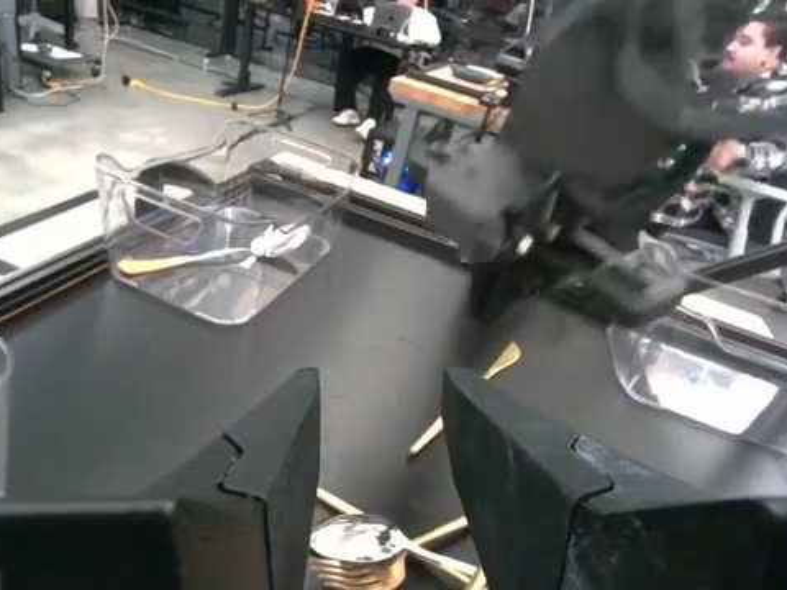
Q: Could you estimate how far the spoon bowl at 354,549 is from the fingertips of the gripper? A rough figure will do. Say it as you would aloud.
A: Twenty-two centimetres
